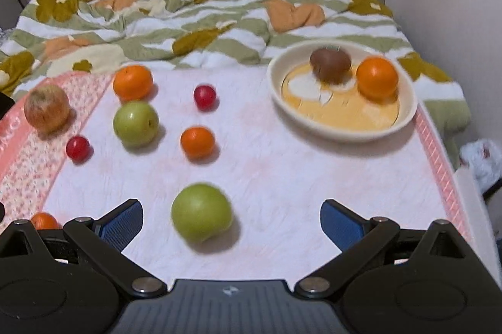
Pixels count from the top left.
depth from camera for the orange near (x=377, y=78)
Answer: 32.0 cm
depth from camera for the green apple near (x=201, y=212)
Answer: 21.9 cm
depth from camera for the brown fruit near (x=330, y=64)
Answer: 35.6 cm
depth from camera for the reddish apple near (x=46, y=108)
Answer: 33.3 cm
